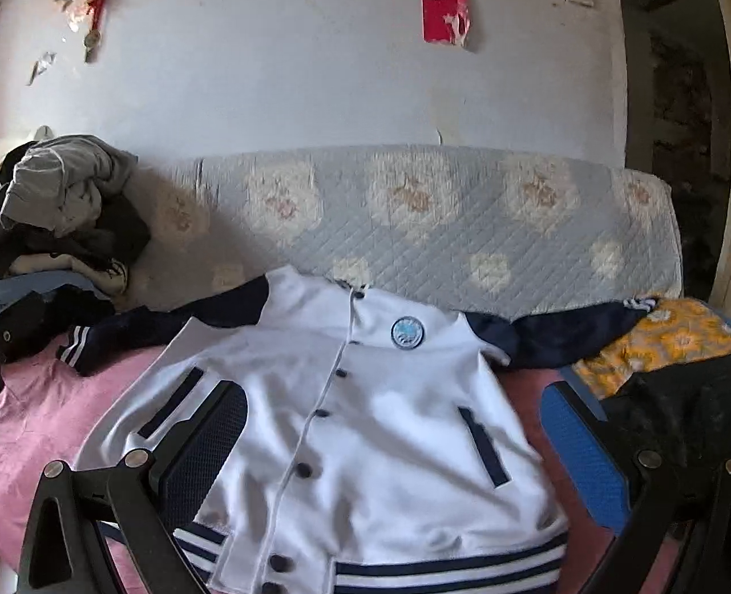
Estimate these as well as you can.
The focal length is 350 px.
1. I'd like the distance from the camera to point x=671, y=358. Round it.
16 inches
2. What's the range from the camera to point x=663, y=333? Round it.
18 inches
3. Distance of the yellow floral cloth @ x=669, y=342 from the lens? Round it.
17 inches
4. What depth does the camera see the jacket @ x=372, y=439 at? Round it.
15 inches
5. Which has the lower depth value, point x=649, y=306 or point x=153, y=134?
point x=649, y=306
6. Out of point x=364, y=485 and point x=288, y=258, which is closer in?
point x=364, y=485
